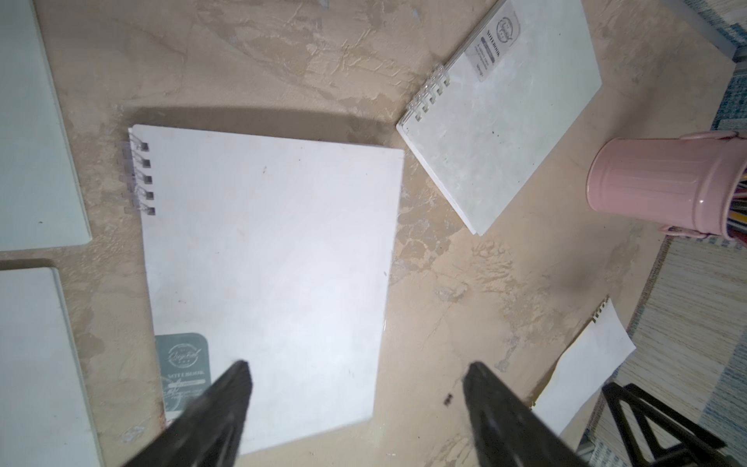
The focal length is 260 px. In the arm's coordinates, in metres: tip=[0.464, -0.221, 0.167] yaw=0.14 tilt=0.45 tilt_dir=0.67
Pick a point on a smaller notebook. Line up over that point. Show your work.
Smaller notebook: at (501, 121)
Where the gripper would land: (298, 250)
Offset right in the image ~ 0.200 m
Offset up in the image ~ 0.103 m
Image right, in the arm's axes = (cos(yaw), sin(yaw)) = (cos(0.14), sin(0.14)) = (0.990, 0.140)
Image up, in the arm's axes = (-sin(yaw), cos(yaw)) = (-0.140, 0.990)
Move = offset right * image right + offset up * image up = 0.200 * (0.990, 0.140) + 0.103 * (-0.140, 0.990) = (0.184, 0.130) m
Goal = tip + move = (0.464, -0.221) + (0.184, 0.130) = (0.648, -0.091) m
Length of the move = sqrt(0.184**2 + 0.130**2) = 0.225 m
Lined up before moving (within 0.02 m)? 0.225 >= 0.02, so no
